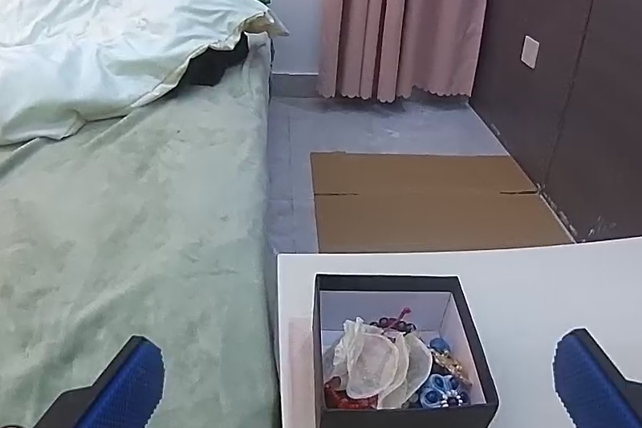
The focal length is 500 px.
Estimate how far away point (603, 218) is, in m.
1.155
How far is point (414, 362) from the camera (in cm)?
30.5
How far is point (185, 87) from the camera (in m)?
0.791
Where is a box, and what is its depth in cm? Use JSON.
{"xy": [437, 304], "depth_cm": 36.7}
